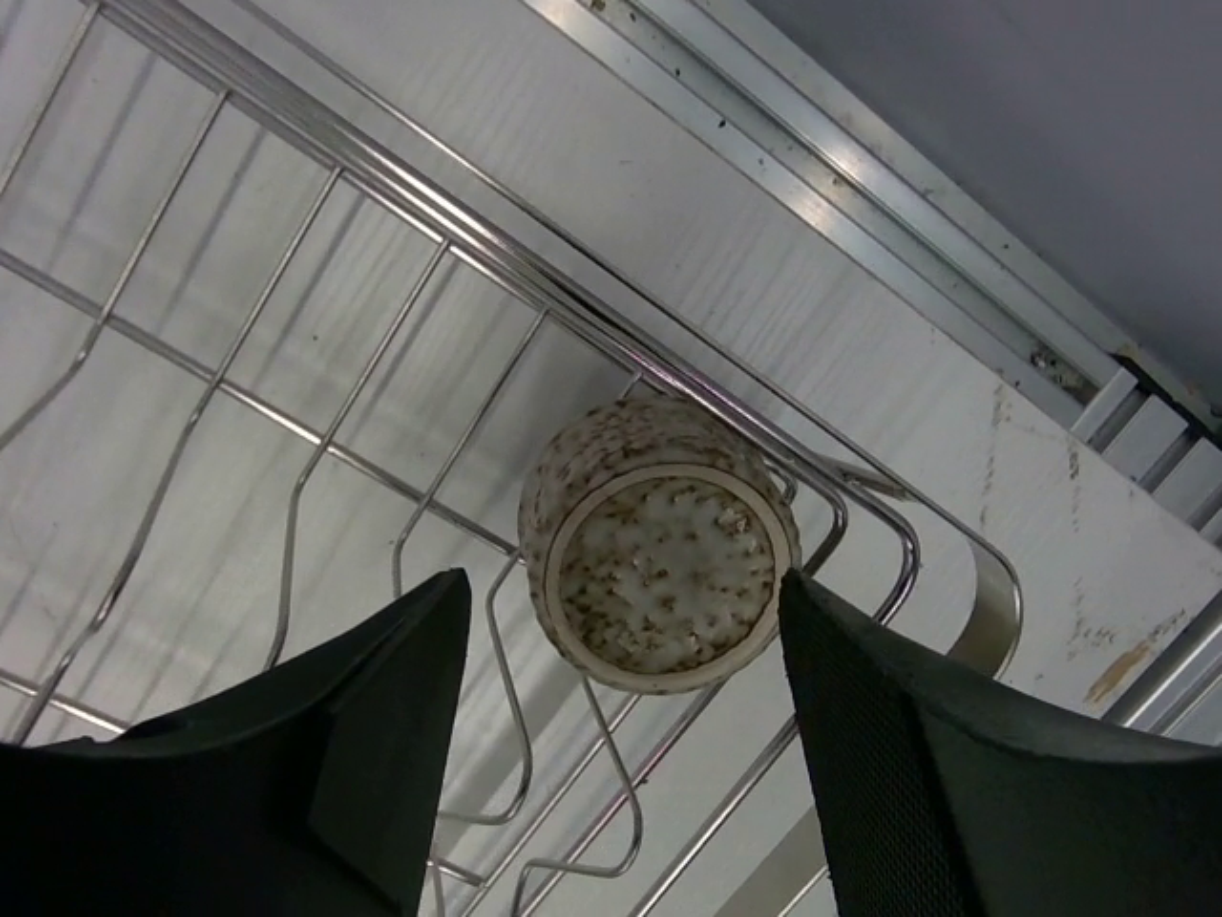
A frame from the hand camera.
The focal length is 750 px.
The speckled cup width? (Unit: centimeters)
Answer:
6.2 centimetres
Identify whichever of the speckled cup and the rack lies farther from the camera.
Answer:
the rack
